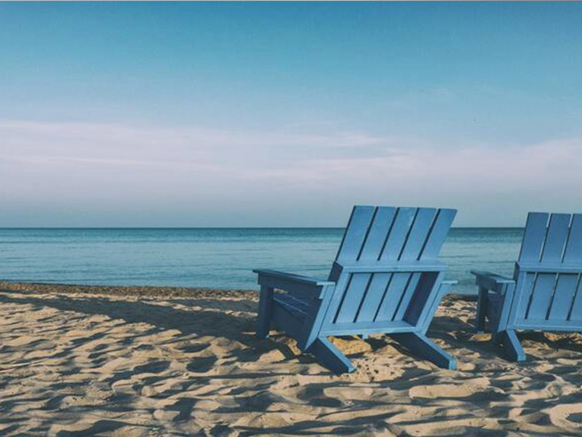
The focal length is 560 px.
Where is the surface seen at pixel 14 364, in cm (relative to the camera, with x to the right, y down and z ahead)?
(-182, 96, 368)

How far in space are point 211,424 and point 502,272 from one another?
48.5 ft

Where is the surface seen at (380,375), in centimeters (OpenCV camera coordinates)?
(54, 95, 340)

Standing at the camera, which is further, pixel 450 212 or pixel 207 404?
pixel 450 212

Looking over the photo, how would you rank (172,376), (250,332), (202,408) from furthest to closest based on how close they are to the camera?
(250,332) → (172,376) → (202,408)

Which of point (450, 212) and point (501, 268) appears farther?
point (501, 268)

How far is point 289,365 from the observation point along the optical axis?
360 cm

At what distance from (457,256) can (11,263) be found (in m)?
17.0

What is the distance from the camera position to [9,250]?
2740cm

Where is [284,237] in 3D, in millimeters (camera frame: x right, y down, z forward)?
(-558, 1750, 50691)

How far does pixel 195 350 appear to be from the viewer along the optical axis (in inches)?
161

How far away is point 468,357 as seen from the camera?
3.94 m

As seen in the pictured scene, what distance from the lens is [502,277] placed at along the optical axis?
4.21 m

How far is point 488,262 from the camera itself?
19.6 metres

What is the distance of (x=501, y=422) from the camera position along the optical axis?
2.59 m

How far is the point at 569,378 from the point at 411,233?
1.29 m

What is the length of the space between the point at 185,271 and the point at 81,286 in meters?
5.90

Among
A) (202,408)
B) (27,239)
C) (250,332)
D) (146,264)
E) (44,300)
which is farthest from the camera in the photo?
(27,239)

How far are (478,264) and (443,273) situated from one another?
1603cm

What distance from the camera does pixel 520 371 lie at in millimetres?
3557

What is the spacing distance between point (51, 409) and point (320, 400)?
134 centimetres

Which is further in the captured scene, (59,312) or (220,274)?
(220,274)

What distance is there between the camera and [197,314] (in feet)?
18.9
